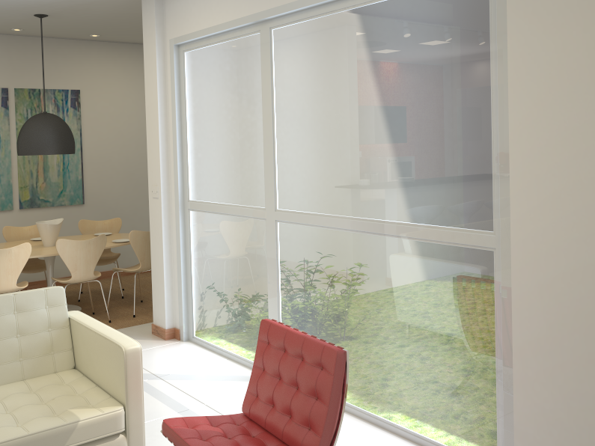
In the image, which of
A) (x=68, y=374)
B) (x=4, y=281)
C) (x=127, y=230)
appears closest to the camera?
(x=68, y=374)

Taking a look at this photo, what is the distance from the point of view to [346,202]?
425cm

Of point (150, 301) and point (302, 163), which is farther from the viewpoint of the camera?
point (150, 301)

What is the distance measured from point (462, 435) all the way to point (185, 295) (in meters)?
3.00

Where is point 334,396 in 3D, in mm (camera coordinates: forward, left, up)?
(3076, -164, -781)

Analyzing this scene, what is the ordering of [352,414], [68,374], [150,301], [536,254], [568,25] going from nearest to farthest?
[568,25], [536,254], [68,374], [352,414], [150,301]

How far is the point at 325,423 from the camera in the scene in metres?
3.07

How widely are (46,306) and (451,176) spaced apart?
2.48 m

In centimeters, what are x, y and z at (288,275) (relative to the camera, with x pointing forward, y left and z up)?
(481, 7, -37)

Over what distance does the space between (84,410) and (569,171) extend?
260cm

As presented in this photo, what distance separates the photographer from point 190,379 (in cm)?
509

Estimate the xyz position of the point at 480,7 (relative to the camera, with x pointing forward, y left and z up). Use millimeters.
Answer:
(3315, -928, 1092)

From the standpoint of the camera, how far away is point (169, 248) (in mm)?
6033

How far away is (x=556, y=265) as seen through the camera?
122 inches

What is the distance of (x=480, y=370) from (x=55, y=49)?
688 cm

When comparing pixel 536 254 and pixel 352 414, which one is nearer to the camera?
pixel 536 254

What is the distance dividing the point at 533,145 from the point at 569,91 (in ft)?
0.98

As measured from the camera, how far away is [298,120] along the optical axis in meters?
4.55

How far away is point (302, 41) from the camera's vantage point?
4429mm

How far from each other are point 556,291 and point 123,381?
7.11 feet

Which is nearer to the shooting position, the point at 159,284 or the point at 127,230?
the point at 159,284

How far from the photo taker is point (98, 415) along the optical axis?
132 inches

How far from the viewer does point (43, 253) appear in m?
6.61
